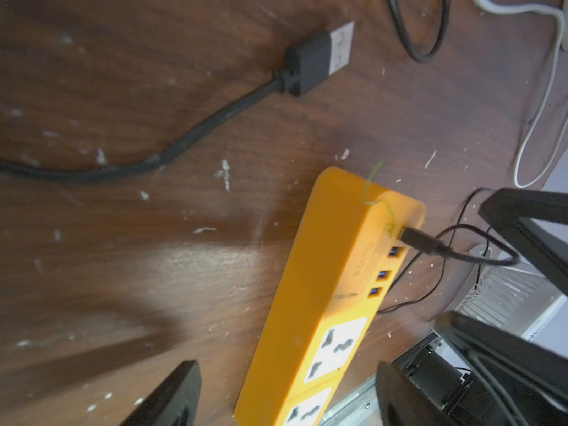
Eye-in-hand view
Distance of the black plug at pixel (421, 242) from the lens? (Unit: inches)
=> 4.1
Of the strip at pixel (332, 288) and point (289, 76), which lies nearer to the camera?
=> point (289, 76)
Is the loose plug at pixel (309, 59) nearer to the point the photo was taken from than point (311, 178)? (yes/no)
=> yes
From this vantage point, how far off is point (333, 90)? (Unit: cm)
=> 9.5
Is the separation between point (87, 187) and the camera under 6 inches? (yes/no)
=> yes
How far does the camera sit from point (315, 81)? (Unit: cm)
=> 8.4
